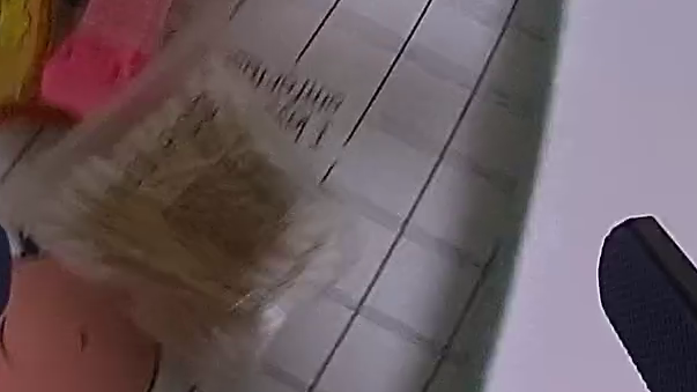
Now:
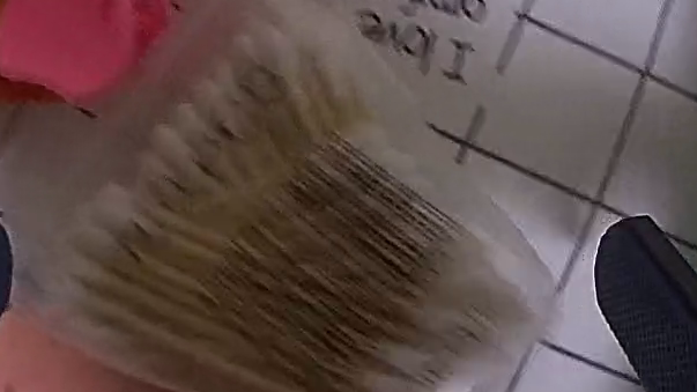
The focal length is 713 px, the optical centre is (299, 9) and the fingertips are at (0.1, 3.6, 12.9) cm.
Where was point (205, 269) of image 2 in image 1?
[154, 210]
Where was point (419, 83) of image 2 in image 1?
[295, 141]
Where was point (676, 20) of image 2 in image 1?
[471, 121]
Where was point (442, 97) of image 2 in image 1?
[309, 153]
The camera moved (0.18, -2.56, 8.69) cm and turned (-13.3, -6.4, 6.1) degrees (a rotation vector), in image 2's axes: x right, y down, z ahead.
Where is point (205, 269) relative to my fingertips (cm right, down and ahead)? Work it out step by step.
Match in image 1: (154, 210)
Lens distortion: noticeable, but triangulation still works here
Without the rotation = (154, 210) rotated by (13.3, 6.4, -6.1) degrees = (252, 47)
Parallax in y = 47 - 269 = -222 px
Pixels from centre = 47 - 9 = 38 px
Depth = (focal length · move down - pixels from centre · move ahead) / parallax = (713 · (-2.56) - 38 · 8.69) / (-222) = (-1825.28 - 330.22) / (-222) = -2155.5 / (-222) = 9.7 cm
Right of the camera ≈ -1.4 cm
Down from the camera ≈ 3.7 cm
Offset = (right, down, depth) - fingertips = (-1.4, 3.7, 9.7) - (0.1, 3.6, 12.9) = (-1.5, 0.1, -3.2) cm
Is that point where the fingertips would close? maybe
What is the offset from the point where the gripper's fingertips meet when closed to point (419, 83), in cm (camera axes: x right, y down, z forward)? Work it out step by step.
Match in image 1: (295, 141)
Lens distortion: small
Without the rotation = (295, 141) rotated by (13.3, 6.4, -6.1) degrees = (380, -30)
Parallax in y = -30 - 83 = -113 px
Pixels from centre = -30 - 9 = -39 px
Depth = (focal length · move down - pixels from centre · move ahead) / parallax = (713 · (-2.56) - (-39) · 8.69) / (-113) = (-1825.28 - (-338.91)) / (-113) = -1486.37 / (-113) = 13.2 cm
Right of the camera = (x - centre x) · depth / focal length = (419 - 299) · 13.2 / 713 = 2.2 cm
Down from the camera = (y - centre y) · depth / focal length = (83 - 9) · 13.2 / 713 = 1.4 cm
Offset = (right, down, depth) - fingertips = (2.2, 1.4, 13.2) - (0.1, 3.6, 12.9) = (2.1, -2.2, 0.3) cm
Is that point where the fingertips would close? no
